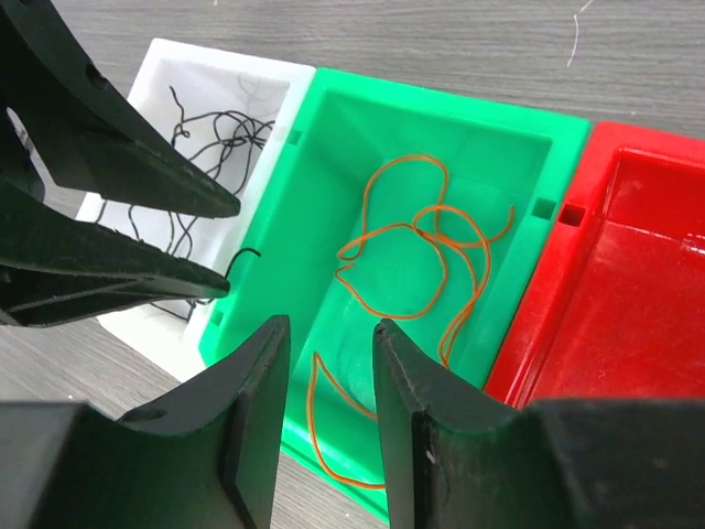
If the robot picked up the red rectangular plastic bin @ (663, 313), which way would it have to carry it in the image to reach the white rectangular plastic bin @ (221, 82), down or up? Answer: up
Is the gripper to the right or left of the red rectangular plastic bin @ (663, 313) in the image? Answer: left
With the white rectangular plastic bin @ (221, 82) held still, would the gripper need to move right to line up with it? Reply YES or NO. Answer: NO
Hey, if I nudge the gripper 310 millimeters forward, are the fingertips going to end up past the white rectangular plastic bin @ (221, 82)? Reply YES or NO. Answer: YES
